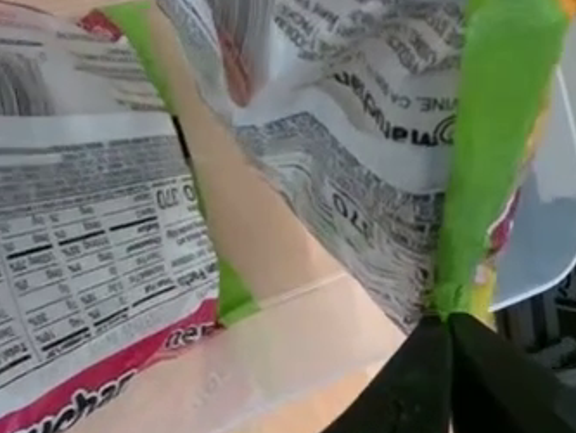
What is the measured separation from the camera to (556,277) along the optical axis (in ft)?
0.527

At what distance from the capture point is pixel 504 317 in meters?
0.234

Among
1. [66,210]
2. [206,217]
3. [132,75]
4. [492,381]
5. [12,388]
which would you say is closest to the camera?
[492,381]

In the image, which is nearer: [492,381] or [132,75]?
[492,381]

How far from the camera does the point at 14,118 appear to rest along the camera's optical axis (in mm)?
139

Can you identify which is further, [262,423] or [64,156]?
[262,423]

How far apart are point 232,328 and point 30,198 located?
0.299 feet

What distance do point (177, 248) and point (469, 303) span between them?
0.325 feet

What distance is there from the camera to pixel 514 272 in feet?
0.544

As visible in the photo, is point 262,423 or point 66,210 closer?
point 66,210

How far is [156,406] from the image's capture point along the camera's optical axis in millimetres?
205

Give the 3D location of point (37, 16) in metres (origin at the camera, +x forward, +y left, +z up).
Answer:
(0.155, 0.061, 0.050)

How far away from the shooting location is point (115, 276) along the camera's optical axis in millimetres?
155

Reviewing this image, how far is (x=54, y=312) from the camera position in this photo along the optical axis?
0.137 m

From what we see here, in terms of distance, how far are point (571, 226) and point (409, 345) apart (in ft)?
0.349

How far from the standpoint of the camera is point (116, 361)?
0.151 m

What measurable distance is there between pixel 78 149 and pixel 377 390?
0.112 metres

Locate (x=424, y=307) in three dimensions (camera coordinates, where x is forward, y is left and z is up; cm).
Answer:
(11.0, -2.8, -1.8)

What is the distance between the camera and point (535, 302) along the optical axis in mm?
228

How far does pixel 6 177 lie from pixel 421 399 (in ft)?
0.347

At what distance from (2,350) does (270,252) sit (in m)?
0.105

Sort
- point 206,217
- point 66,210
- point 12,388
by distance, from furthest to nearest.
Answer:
1. point 206,217
2. point 66,210
3. point 12,388

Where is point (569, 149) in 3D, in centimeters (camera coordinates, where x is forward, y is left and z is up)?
(16.4, -8.8, 2.1)
